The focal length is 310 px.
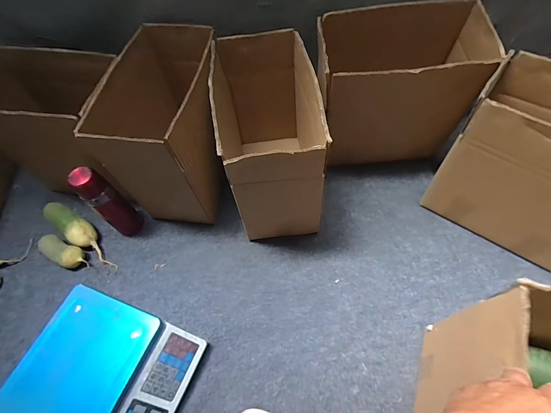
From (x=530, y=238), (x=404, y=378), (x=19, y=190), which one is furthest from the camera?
(x=19, y=190)

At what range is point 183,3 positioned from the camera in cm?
70.9

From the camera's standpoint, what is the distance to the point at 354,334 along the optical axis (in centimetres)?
68.0

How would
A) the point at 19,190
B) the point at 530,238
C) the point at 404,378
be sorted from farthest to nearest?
the point at 19,190 → the point at 530,238 → the point at 404,378

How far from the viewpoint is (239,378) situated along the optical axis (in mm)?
667

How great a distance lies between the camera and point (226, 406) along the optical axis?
64.3 cm

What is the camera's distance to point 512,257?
2.441 feet

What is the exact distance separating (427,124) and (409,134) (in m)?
0.049

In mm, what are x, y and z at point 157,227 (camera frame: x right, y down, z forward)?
(-331, 59, 879)

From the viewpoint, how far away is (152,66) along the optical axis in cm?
76.9

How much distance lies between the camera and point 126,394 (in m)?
0.579

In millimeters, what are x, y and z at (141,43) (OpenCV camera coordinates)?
(-312, -382, 734)

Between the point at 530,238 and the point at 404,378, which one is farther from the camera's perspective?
the point at 530,238

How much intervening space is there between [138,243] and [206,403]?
0.439 meters

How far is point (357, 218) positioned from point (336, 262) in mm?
139

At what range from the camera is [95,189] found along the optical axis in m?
0.734

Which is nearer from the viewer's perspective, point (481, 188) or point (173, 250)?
point (481, 188)

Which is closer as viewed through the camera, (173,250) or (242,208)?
(242,208)

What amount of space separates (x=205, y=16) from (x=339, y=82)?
0.351 m

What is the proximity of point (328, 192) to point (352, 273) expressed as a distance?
0.799ft

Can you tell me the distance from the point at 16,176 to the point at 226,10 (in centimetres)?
90.6

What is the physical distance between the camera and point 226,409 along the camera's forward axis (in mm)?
640

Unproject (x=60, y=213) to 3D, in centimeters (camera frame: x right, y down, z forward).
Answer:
(-59.3, 2.1, 86.9)
